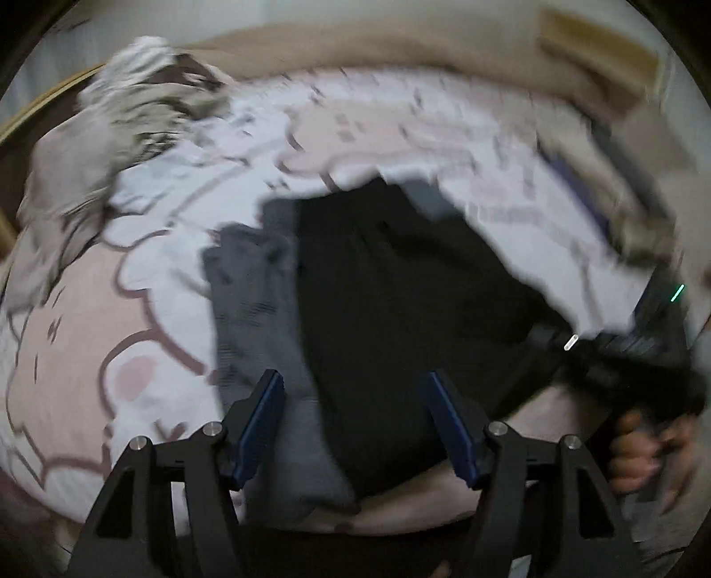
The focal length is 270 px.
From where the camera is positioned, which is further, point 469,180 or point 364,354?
point 469,180

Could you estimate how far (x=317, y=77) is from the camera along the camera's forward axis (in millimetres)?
688

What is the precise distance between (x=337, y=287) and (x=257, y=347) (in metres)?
0.08

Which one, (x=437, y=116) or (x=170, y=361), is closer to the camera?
(x=170, y=361)

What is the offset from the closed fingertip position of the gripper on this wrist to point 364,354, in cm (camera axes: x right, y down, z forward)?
(0.8, 0.0, 5.8)

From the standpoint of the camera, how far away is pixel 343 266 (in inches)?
9.12

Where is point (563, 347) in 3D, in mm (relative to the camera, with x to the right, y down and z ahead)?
(184, 38, 183)

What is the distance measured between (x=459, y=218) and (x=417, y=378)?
201mm

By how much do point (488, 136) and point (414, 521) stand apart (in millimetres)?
667

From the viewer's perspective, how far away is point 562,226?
12.26 inches

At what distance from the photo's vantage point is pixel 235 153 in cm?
39.0

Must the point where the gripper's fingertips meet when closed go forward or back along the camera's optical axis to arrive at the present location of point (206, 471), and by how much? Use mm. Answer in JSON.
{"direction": "back", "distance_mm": 77}

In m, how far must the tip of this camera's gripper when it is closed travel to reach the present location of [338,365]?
0.05

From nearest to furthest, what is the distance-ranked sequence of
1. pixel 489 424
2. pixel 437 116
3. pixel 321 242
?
pixel 489 424
pixel 321 242
pixel 437 116

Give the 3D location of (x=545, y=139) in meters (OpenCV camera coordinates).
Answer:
(0.393, -0.334, 0.376)

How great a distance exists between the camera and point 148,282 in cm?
23.6

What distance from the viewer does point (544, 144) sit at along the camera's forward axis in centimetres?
37.2

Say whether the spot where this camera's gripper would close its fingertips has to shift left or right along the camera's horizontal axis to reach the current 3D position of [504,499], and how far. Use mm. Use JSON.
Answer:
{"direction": "right", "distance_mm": 35}

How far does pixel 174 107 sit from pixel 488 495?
66.8cm

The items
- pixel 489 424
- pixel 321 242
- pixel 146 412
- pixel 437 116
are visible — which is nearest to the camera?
pixel 489 424

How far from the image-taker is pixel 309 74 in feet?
2.24

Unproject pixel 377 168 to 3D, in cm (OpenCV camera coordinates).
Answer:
(3.5, -19.3, 35.4)

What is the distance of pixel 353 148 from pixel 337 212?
7.56 inches

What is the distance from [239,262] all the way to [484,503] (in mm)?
245

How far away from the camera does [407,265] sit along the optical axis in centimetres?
24.0

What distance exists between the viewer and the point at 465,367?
187 millimetres

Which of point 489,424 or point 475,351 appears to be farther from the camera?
point 475,351
